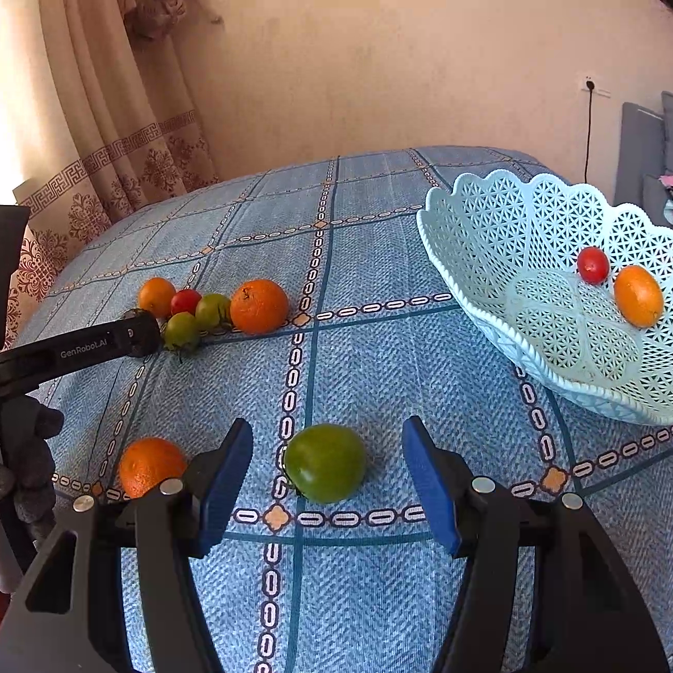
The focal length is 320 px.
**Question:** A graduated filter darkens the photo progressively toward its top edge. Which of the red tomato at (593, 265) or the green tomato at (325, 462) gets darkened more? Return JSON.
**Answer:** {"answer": "the red tomato"}

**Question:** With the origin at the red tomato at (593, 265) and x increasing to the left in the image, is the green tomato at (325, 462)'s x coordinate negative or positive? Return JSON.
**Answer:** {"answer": "positive"}

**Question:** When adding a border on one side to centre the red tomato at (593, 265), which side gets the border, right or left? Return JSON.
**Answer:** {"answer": "right"}

